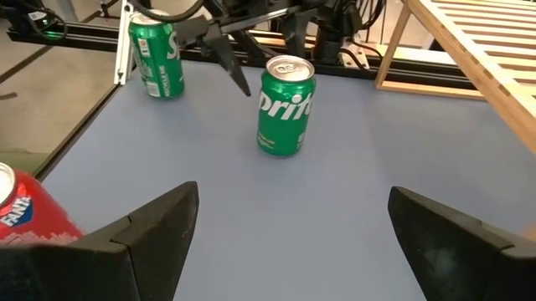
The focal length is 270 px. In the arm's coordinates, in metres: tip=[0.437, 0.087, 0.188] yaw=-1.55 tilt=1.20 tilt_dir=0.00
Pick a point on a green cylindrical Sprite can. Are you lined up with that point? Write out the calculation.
Green cylindrical Sprite can: at (285, 106)
Spot straight below the gripper: below the image
Error right in the image ≈ 0.012 m
Error up in the image ≈ 0.202 m
Image right, in the arm's axes = (cos(yaw), sin(yaw)) = (cos(-1.55), sin(-1.55)) = (0.021, -1.000)
Image up, in the arm's axes = (-sin(yaw), cos(yaw)) = (1.000, 0.021)
Move = error right · image right + error up · image up = 0.012 · (0.021, -1.000) + 0.202 · (1.000, 0.021) = (0.202, -0.008) m
Goal = tip + move = (0.437, 0.087) + (0.202, -0.008) = (0.639, 0.079) m
Length of the move = √(0.202² + (-0.008)²) = 0.202 m
Lined up (within 0.02 m)? 0.202 ≥ 0.02, so no
